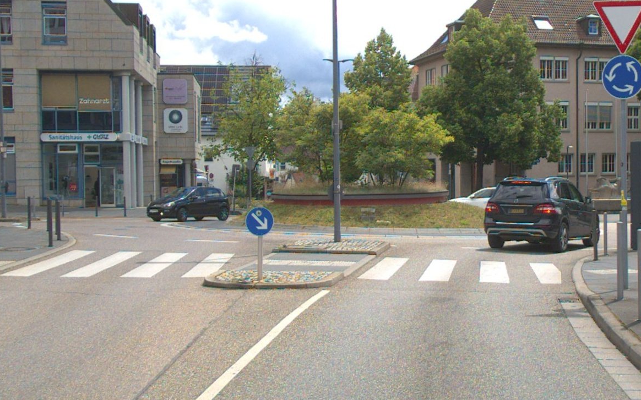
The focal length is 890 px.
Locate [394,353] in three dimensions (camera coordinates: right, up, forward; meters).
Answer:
(0.69, -1.37, 8.28)

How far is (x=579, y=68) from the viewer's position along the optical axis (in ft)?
219

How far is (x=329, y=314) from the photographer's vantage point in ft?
34.7

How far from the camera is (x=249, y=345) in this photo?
28.9ft

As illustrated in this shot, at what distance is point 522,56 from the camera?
55324mm

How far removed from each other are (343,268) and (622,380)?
9022 mm

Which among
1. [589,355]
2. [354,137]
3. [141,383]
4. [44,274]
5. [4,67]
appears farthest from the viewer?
[4,67]

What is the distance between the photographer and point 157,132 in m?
58.9

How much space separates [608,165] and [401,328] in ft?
204

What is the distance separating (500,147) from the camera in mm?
54728

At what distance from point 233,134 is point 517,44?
67.5ft

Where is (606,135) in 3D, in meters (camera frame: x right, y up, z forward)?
(22.14, 4.75, 67.25)

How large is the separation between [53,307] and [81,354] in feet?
11.4

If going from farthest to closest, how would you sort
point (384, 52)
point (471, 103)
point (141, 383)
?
point (384, 52), point (471, 103), point (141, 383)

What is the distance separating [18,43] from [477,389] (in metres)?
45.0

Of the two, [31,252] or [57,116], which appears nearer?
[31,252]

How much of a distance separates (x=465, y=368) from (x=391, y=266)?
9011mm

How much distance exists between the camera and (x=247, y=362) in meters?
7.88

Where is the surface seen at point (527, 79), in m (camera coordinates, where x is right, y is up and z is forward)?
(13.22, 7.33, 55.79)

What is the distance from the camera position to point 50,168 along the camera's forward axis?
50324 mm

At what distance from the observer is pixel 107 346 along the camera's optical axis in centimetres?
904

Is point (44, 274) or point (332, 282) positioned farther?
point (44, 274)

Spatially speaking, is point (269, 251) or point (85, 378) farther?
point (269, 251)
